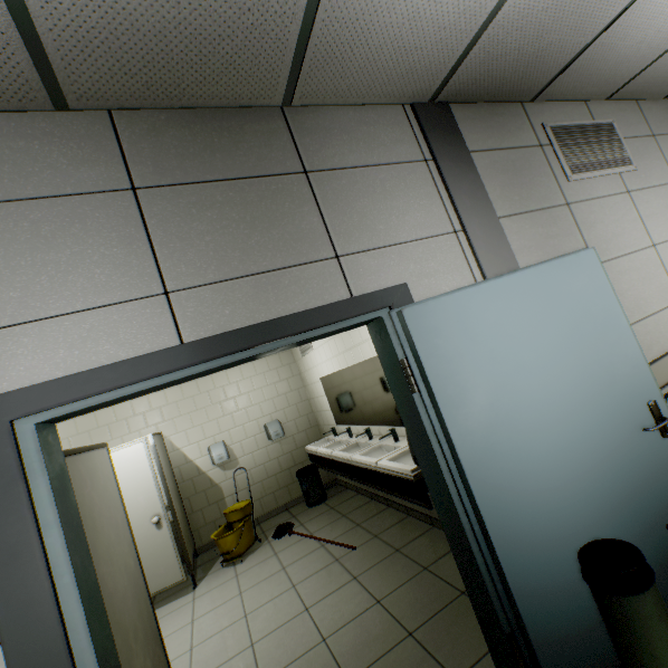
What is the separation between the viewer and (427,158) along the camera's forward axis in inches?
86.7

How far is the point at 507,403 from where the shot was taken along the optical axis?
1.81 meters

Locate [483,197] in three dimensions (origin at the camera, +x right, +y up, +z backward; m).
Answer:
(0.95, 0.87, -2.25)

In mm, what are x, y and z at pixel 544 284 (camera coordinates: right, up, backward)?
(1220, 288, -2036)

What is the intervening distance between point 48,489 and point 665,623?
249cm

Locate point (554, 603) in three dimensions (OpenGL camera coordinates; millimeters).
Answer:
(1035, -1262, -1657)

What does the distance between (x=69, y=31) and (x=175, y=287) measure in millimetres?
930

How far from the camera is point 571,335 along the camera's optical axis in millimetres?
2010

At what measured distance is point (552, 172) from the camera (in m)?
2.60

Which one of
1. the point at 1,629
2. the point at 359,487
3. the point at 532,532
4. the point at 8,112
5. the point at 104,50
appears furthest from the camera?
the point at 359,487

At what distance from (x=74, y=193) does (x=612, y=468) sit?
9.53 ft

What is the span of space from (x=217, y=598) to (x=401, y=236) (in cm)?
436

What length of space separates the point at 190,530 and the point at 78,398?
5238 mm

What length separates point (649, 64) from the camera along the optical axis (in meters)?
2.77

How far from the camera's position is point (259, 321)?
5.30ft

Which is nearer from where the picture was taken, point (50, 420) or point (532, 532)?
point (50, 420)

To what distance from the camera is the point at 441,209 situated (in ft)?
7.03

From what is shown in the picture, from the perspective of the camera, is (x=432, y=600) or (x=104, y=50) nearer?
(x=104, y=50)

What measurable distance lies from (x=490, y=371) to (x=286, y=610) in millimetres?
3037

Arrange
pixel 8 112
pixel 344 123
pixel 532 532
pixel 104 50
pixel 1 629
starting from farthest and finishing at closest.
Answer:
pixel 344 123, pixel 532 532, pixel 8 112, pixel 104 50, pixel 1 629

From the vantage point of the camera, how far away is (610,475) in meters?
1.88

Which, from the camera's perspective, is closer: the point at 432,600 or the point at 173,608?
the point at 432,600

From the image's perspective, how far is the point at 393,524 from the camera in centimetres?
417
